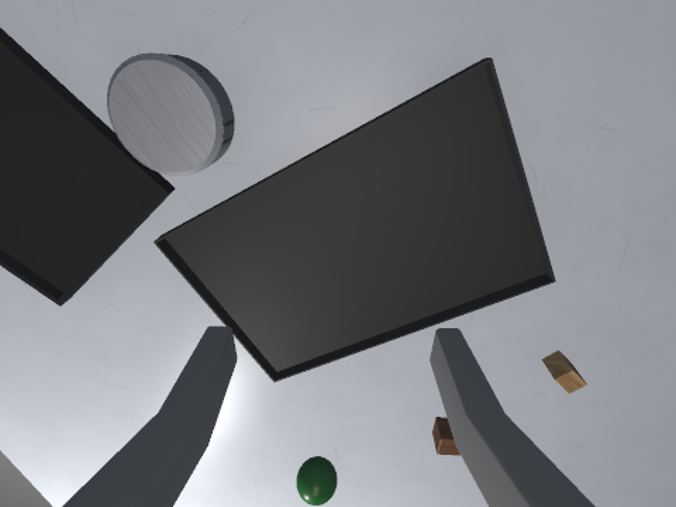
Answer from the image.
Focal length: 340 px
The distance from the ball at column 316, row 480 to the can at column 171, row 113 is 46 cm.
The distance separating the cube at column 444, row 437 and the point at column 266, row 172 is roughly 37 cm.
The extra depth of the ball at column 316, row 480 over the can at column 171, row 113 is 20 cm.
